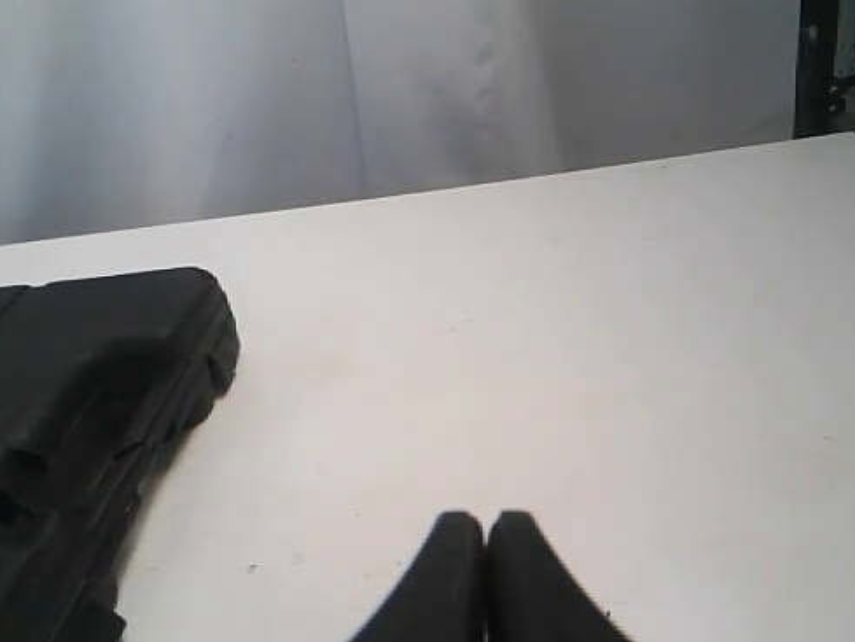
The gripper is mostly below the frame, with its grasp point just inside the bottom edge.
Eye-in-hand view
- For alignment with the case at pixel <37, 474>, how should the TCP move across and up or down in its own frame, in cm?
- 18.6 cm left, 9.4 cm down
